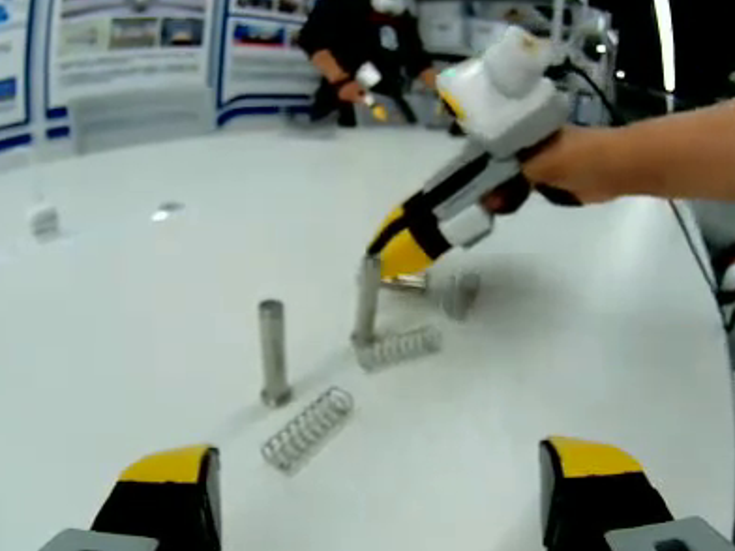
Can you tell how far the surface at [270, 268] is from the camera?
around 33.4 cm
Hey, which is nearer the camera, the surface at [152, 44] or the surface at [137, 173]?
the surface at [137, 173]
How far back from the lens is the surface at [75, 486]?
around 12.5 cm
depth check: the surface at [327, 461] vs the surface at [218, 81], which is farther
the surface at [218, 81]
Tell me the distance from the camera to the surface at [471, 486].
around 16.1 cm
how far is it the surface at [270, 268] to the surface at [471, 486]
around 24.0 cm
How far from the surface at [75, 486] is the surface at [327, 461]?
around 12.2 cm
